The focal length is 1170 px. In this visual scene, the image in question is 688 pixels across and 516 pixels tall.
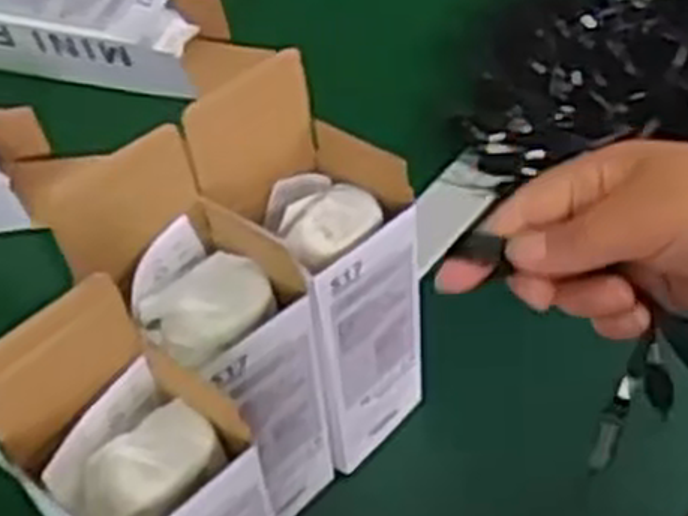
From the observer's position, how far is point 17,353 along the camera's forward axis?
44.3 centimetres

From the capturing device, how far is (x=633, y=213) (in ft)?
1.353

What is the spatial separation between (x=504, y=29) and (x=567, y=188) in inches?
17.34

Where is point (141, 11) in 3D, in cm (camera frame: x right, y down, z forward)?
(-13.8, -17.3, 84.3)

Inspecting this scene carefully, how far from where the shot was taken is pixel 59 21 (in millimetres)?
844

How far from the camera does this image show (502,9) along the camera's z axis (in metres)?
0.864

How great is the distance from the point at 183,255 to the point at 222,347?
5.3 cm

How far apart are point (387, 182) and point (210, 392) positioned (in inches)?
5.09

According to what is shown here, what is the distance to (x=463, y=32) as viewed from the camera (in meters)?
0.858

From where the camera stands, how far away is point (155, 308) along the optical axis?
1.745 feet

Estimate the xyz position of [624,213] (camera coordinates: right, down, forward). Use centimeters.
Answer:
(10.2, -1.6, 41.5)

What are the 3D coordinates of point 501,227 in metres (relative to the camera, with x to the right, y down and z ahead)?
(0.061, -0.012, 0.447)

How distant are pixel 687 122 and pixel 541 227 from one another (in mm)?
372

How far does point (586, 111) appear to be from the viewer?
791 mm

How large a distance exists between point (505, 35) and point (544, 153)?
117 mm

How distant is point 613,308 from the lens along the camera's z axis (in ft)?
1.429

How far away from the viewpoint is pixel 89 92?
2.934ft

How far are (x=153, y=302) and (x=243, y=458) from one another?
0.088 meters
